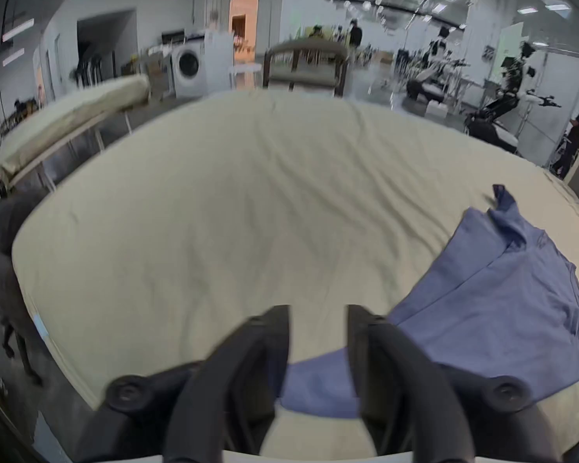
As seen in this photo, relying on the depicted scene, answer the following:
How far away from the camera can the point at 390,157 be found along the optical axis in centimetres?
47.3

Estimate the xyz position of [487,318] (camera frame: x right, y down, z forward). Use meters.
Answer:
(0.261, 0.129, 0.204)

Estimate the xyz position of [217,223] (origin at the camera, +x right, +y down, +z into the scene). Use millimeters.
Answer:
(-107, -11, 321)

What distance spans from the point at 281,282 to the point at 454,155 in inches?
25.68

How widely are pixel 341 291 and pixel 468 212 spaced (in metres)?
0.33

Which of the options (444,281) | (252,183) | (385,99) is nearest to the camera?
(444,281)

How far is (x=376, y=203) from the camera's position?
35.6cm

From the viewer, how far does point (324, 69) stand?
4.57m

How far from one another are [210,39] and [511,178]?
289.4cm

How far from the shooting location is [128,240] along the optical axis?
11.52 inches

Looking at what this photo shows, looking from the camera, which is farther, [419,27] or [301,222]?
[419,27]

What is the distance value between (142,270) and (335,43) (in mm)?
1973

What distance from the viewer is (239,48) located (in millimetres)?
5868

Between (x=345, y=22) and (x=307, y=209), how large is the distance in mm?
7847

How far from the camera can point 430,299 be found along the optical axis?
0.771 feet

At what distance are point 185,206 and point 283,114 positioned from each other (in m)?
0.47

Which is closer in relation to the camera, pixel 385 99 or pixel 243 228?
pixel 243 228

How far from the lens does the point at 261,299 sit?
0.801 feet

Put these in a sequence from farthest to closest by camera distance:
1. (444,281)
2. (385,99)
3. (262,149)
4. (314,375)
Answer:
(385,99) → (262,149) → (444,281) → (314,375)

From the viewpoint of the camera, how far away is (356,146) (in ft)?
1.64

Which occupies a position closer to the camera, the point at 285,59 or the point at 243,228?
the point at 243,228

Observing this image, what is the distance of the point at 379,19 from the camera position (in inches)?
165.05

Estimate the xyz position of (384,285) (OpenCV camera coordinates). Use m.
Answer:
(0.115, 0.069, 0.254)
